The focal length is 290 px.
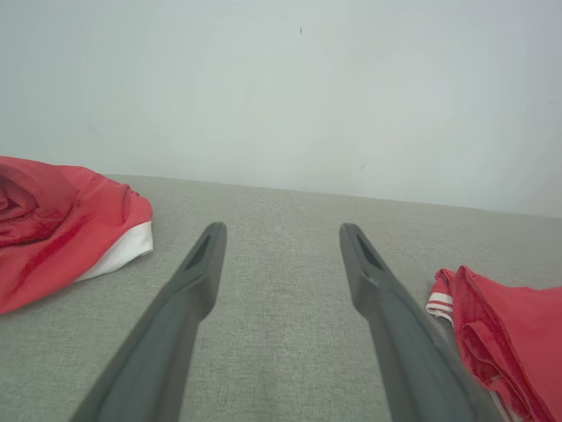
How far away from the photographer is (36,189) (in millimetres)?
204

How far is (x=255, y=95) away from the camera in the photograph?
0.573m

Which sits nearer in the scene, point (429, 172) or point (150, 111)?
point (150, 111)

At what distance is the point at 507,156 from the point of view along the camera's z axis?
2.184 ft

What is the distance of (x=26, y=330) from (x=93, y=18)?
55.1cm

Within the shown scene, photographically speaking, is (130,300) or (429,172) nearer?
(130,300)

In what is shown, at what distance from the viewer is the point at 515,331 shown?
0.205 meters

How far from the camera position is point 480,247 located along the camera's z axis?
376mm

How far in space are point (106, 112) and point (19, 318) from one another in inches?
19.14

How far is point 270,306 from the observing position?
0.240 m

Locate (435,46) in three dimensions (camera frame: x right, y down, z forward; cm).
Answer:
(29.8, -31.7, 55.6)

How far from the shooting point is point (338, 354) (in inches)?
8.33

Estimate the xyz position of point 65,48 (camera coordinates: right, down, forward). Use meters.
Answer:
(-0.405, -0.307, 0.513)

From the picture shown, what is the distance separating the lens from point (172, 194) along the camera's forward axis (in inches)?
15.69

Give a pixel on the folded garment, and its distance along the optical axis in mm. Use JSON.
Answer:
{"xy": [542, 340], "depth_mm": 203}

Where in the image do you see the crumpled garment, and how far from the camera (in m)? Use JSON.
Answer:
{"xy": [23, 232], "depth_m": 0.216}

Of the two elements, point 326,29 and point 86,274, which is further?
point 326,29

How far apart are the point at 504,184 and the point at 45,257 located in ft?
2.914

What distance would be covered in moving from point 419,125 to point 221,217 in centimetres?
49.6
